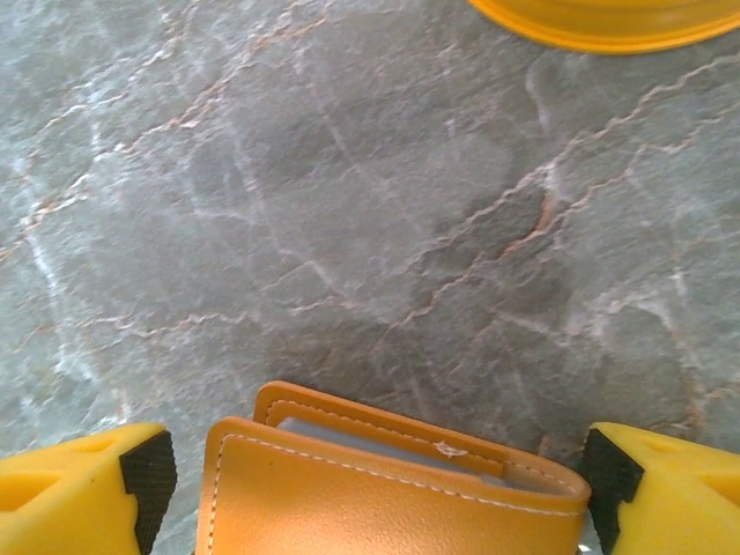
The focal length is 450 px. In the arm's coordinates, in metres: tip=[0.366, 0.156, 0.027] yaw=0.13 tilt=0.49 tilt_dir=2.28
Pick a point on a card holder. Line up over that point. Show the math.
Card holder: pixel (327, 474)
Going straight down, the gripper lands at: (376, 443)
Gap right in the picture ≈ -0.005 m
Gap up in the picture ≈ -0.001 m
Picture right, in the arm's axes = (cos(yaw), sin(yaw)) = (cos(0.13), sin(0.13)) = (0.992, 0.130)
Picture up, in the arm's axes = (-sin(yaw), cos(yaw)) = (-0.130, 0.992)
Move = gap right * picture right + gap up * picture up = -0.005 * (0.992, 0.130) + (-0.001) * (-0.130, 0.992) = (-0.005, -0.002) m
Goal = tip + move = (0.366, 0.156) + (-0.005, -0.002) = (0.361, 0.154) m
Length of the move = sqrt((-0.005)^2 + (-0.002)^2) = 0.005 m
Already lined up (within 0.02 m)? 0.005 < 0.02, so yes
